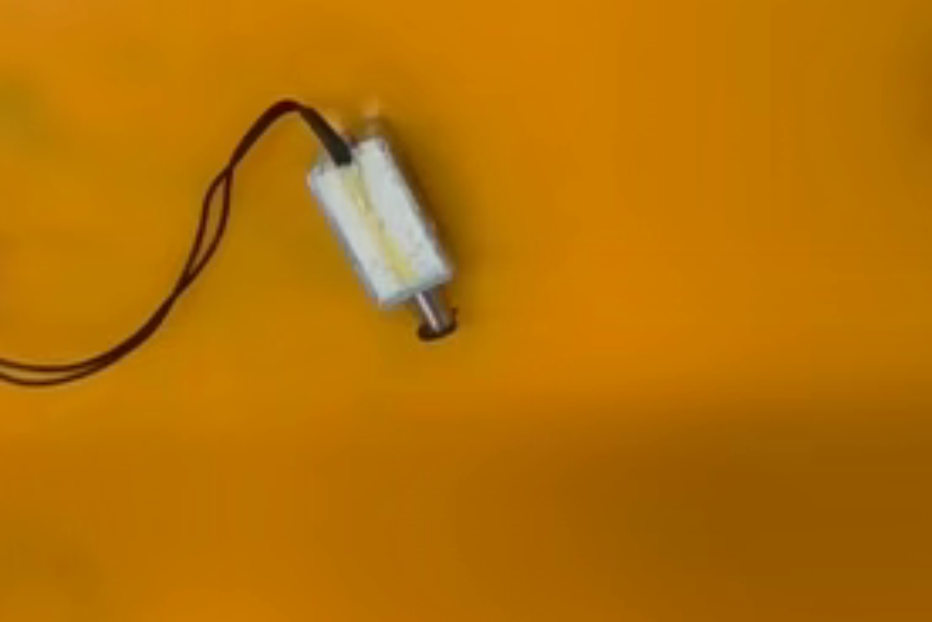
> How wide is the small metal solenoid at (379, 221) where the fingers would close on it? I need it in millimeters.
11 millimetres
